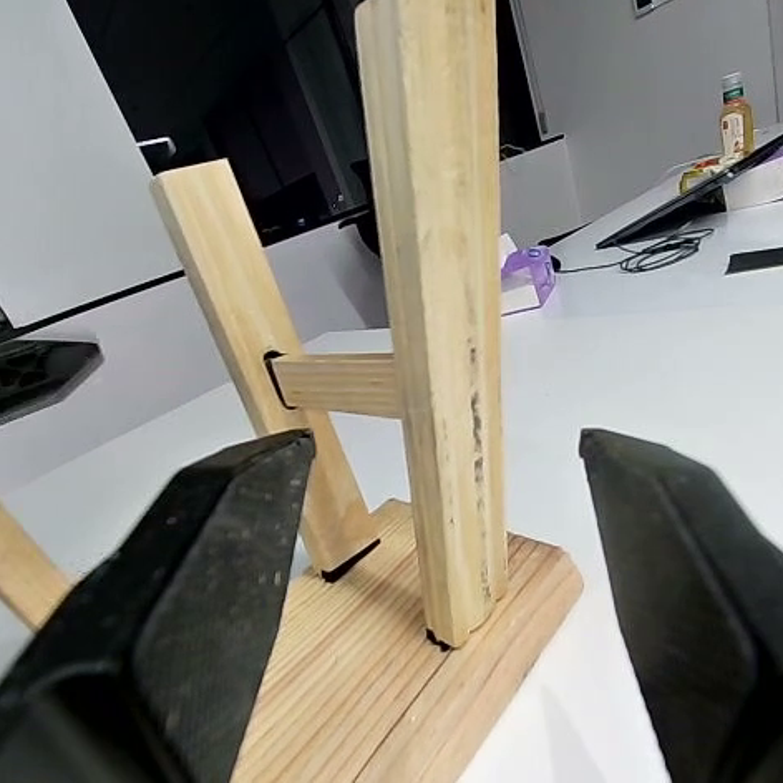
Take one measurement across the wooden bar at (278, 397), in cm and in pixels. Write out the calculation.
Actual size: about 20.8 cm
Opposite edges: (186, 167), (345, 561)
Size in pixels = sqrt((345 - 186)^2 + (561 - 167)^2) = 425 px
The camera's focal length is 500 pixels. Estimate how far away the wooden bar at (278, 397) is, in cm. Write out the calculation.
Distance = focal length * actual size / size in pixels = 500 * 20.8 / 425 = 24.5 cm
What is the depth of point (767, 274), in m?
0.524
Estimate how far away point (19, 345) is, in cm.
20.3
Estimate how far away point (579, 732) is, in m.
0.179
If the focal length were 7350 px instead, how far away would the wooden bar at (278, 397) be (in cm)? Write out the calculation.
Distance = focal length * actual size / size in pixels = 7350 * 20.8 / 425 = 359.7 cm
